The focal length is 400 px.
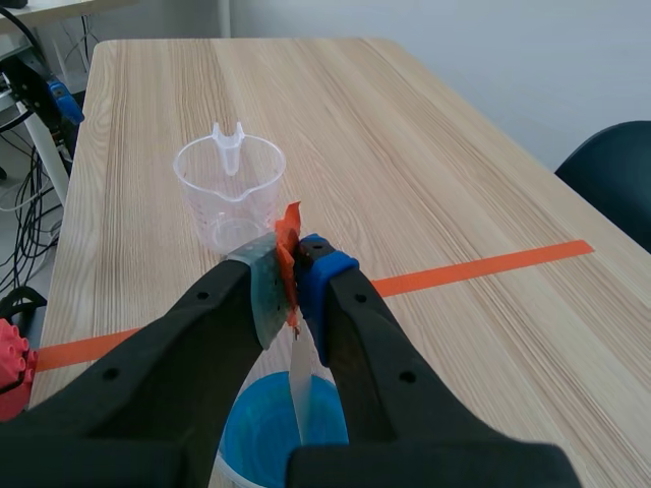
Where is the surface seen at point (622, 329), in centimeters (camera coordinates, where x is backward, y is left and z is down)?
(-35.7, -26.4, 8.0)

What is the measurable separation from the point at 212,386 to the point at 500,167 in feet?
1.770

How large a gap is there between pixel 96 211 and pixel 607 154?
648 millimetres

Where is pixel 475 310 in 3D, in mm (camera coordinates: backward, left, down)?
(-358, -130, 62)

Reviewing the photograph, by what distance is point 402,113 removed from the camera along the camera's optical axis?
0.631 metres

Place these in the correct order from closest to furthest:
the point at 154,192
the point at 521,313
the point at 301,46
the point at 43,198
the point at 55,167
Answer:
the point at 521,313
the point at 154,192
the point at 301,46
the point at 55,167
the point at 43,198

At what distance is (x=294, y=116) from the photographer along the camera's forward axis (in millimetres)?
590

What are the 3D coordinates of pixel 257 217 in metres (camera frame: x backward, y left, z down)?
(-0.338, 0.063, -0.021)

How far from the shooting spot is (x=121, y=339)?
1.002ft

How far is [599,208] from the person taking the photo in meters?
0.545

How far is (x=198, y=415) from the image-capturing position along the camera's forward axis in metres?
0.081

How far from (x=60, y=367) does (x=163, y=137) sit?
325mm

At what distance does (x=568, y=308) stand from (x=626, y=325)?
5.2cm

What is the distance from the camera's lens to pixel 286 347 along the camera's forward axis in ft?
1.028

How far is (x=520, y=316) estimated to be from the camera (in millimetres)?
358

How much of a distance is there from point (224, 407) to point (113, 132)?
527 mm

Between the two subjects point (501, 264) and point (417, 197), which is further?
point (417, 197)

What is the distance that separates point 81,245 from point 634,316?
0.524 meters

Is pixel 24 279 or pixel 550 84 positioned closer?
pixel 550 84

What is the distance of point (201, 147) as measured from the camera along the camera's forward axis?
36.7 cm

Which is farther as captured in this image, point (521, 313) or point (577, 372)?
point (521, 313)

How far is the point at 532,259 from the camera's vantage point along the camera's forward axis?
41.4 cm

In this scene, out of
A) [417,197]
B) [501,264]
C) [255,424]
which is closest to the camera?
[255,424]
